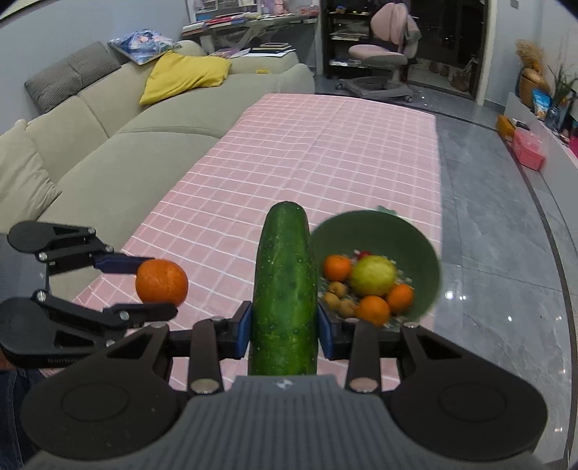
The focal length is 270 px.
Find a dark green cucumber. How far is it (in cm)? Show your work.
Location: (285, 289)
Opposite edges: (253, 287), (317, 291)
Size in pixels = sqrt((317 - 253)**2 + (291 - 287)**2) = 64 px
Actual size ~ 3.1 cm
Depth = focal length * actual size / size in pixels = 270 * 3.1 / 64 = 13.1 cm
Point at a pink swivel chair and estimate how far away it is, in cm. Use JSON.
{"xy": [382, 50], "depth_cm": 171.8}
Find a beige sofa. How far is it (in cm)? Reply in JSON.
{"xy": [119, 144], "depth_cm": 87.6}
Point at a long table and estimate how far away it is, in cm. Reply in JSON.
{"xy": [325, 152], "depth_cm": 67.6}
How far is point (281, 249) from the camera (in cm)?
13.8
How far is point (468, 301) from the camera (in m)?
0.790
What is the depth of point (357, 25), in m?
1.964
